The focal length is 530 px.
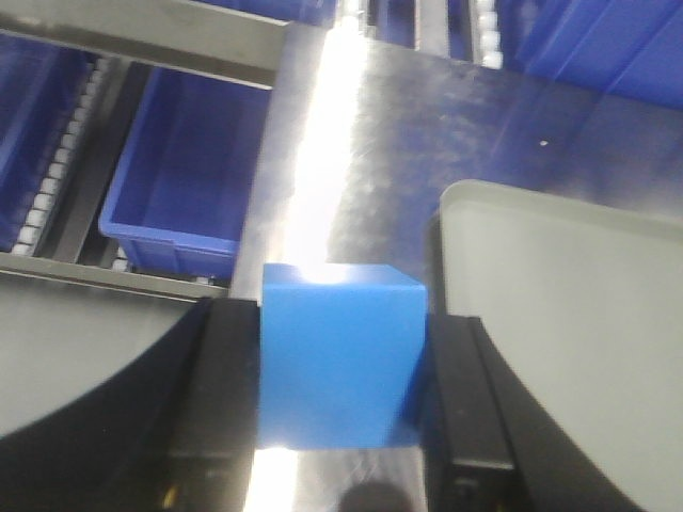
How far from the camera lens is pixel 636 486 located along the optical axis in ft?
1.000

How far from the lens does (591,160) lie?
0.473 m

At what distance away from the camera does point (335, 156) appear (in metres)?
0.411

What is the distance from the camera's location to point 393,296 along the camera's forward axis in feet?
0.345

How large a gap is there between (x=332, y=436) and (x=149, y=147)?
0.863 metres

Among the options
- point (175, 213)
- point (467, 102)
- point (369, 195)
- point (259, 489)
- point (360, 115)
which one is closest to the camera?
point (259, 489)

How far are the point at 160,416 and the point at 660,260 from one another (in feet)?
1.426

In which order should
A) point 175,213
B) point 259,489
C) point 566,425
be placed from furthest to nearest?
point 175,213
point 566,425
point 259,489

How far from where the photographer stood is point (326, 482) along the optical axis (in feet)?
0.922

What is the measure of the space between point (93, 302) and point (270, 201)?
77.0 centimetres

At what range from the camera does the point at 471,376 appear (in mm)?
96

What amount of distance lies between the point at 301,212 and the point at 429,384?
0.276 m

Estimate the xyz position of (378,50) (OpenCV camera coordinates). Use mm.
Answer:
(45, -175, 502)

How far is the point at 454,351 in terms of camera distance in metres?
0.104

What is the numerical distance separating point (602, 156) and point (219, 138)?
2.408 ft

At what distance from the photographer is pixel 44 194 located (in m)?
0.933

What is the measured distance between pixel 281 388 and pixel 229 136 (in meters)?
0.982

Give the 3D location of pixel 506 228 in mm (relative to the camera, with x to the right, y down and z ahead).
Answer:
(131, -5, 395)

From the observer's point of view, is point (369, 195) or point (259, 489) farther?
point (369, 195)

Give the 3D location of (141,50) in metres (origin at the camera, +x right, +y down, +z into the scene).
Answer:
(-0.199, -0.195, 0.560)

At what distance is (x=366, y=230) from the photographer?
14.74 inches

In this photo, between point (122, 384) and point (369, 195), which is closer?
point (122, 384)

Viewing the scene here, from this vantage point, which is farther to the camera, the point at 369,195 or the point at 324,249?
the point at 369,195
